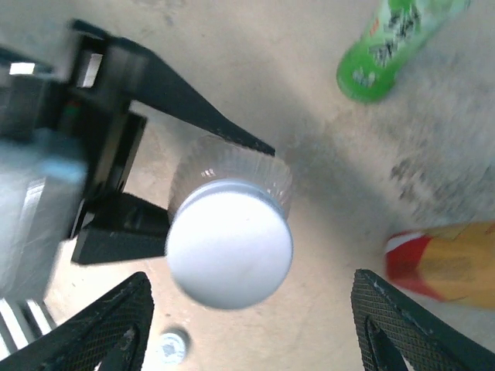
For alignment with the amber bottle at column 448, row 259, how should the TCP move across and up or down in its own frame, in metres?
right: 0.149 m, down: 0.082 m
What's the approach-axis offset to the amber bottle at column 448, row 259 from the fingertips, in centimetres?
10.6 cm
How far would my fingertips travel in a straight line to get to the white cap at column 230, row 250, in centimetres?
1.6 cm
